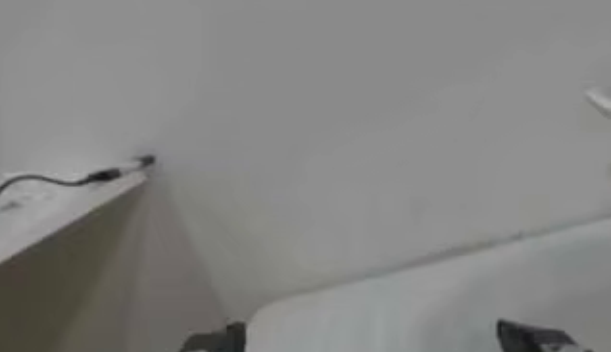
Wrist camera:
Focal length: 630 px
[request] Check: the spot at pixel [417, 239] nearer than 200 cm to camera? Yes or no?
[reply] Yes
[request] distance from camera to the spot at pixel [415, 52], in centimetres? Tell me briefly.
[reply] 72.4 cm or so.
[request] I want to know how far the spot at pixel [533, 70] is from the camera. Answer in centimetres. Answer in a sentence.
[reply] The depth is 70.4 cm.
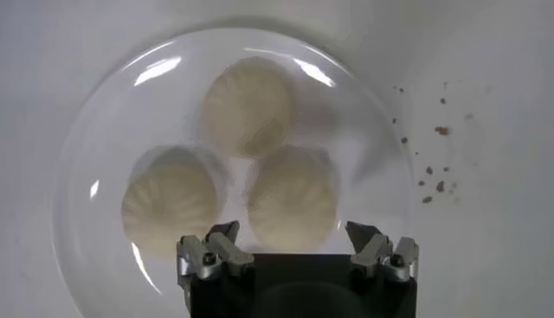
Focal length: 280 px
[request] Check: the spot at pixel [143, 270] nearer than 10 cm to camera? Yes or no?
[reply] No
[request] distance from camera to the spot at pixel [8, 195], in centimetres? Tell me briefly.
[reply] 26.2 cm or so.
[request] I want to know how far the spot at pixel [320, 168] is from the camera. Answer in centimetres. Answer in a sentence.
[reply] The depth is 27.4 cm.
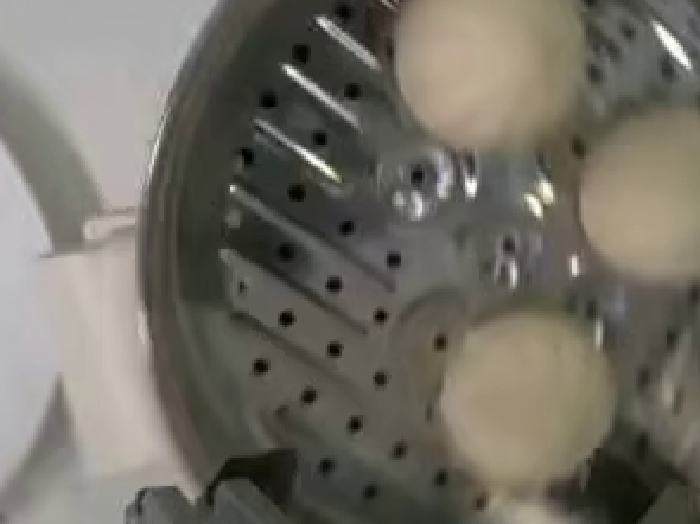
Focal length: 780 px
[request] Check: the spot at pixel [475, 138] nearer than 60 cm to camera? Yes or no?
[reply] Yes
[request] distance from camera to the spot at pixel [527, 382], in centimetres? Tell me briefly.
[reply] 30.8 cm or so.
[request] I want to know how far the spot at pixel [390, 171] is from the camera. Answer in centimetres. Answer in a sentence.
[reply] The depth is 32.7 cm.
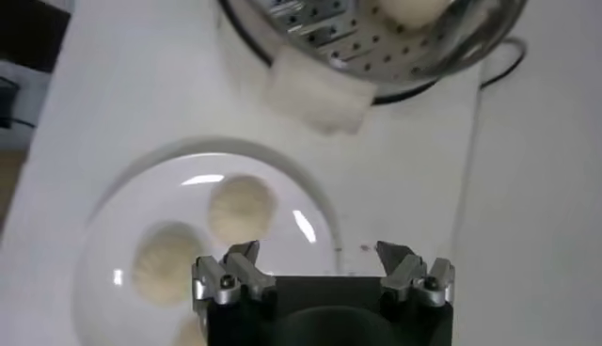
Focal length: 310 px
[request] Check: the spot at pixel [300, 240] nearer than 28 cm to camera? Yes or no?
[reply] No
[request] distance from camera to the spot at pixel [78, 16], in centimetres? Tell me briefly.
[reply] 37.6 cm or so.
[request] I want to know how far the spot at pixel [541, 45] is from the camera. Answer in centimetres. Answer in a sentence.
[reply] The depth is 52.6 cm.
